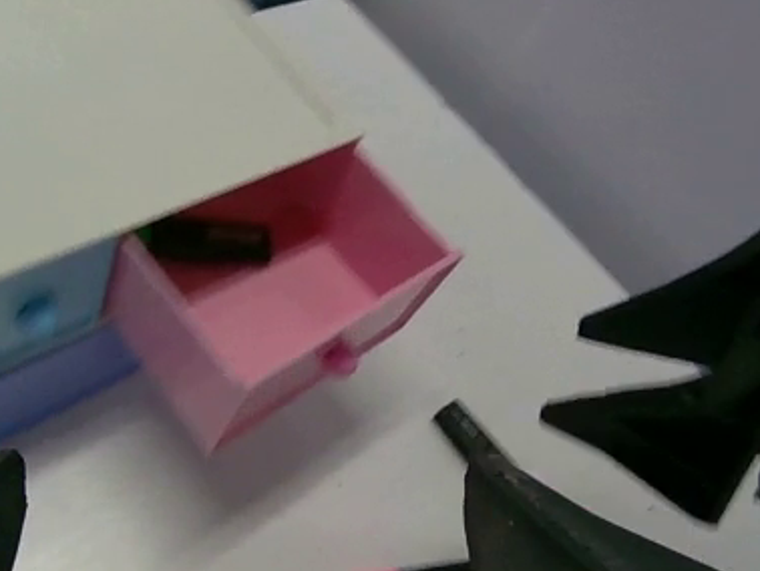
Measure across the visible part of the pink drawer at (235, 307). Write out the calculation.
Physical span ≈ 16.3 cm
Opposite edges: (141, 360), (410, 210)
Span in the image = √((410 − 141)² + (360 − 210)²) = 308 px
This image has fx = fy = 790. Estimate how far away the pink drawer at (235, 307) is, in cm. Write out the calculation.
Distance from the camera = focal length × physical span ÷ span in the image = 790 × 16.3 ÷ 308 = 41.8 cm
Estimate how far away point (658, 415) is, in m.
0.299
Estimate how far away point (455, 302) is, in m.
0.605
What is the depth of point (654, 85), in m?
0.628
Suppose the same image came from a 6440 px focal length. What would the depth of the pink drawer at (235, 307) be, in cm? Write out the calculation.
Distance from the camera = focal length × physical span ÷ span in the image = 6440 × 16.3 ÷ 308 = 340.8 cm
